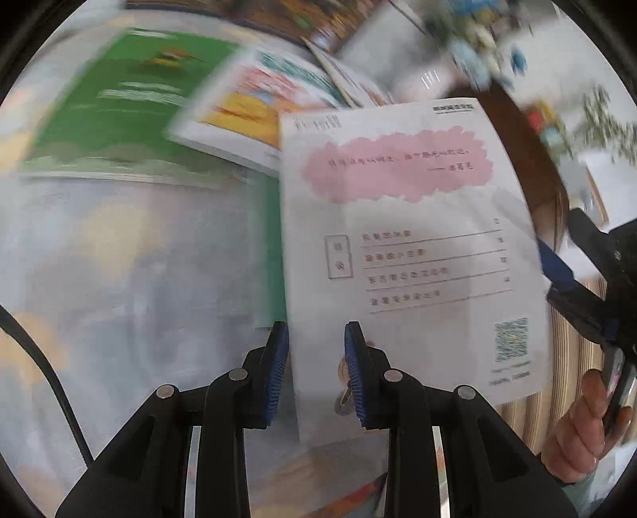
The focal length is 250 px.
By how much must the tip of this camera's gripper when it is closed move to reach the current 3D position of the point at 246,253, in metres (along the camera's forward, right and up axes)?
(0.010, -0.040, 0.042)

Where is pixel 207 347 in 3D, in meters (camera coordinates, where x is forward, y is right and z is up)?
(0.114, -0.056, -0.043)

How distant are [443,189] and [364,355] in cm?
10.7

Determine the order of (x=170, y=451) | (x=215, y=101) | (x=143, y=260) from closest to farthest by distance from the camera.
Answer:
(x=170, y=451)
(x=143, y=260)
(x=215, y=101)

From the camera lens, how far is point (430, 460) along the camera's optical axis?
1.58 inches

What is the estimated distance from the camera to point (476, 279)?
0.385 ft

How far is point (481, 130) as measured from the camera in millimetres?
127

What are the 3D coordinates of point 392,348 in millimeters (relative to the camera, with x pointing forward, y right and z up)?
(121, 41, -45)

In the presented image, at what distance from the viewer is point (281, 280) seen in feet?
0.479

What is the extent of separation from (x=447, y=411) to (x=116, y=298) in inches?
5.90

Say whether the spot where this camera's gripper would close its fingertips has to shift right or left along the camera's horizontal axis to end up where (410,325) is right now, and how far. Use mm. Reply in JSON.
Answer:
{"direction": "right", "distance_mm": 51}

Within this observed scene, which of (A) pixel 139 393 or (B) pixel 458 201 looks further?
(B) pixel 458 201

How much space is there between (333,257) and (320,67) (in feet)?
0.954

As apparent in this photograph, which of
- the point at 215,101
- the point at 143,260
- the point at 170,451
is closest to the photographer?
the point at 170,451

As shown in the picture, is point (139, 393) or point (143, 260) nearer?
point (139, 393)

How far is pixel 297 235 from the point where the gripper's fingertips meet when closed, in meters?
0.052

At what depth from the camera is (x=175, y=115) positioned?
129 millimetres

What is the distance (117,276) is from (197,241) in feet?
0.166

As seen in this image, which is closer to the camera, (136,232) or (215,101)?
(136,232)

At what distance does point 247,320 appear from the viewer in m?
0.130

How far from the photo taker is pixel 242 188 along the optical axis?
5.91 inches

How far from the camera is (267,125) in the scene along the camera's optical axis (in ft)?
0.521

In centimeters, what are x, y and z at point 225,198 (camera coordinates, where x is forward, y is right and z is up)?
(14.2, -5.6, 4.2)

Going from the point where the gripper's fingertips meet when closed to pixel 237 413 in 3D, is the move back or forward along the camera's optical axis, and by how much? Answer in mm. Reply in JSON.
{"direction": "back", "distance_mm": 71}

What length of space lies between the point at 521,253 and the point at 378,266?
9.4 cm

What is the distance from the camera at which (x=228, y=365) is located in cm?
11.7

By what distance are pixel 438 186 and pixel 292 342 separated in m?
0.122
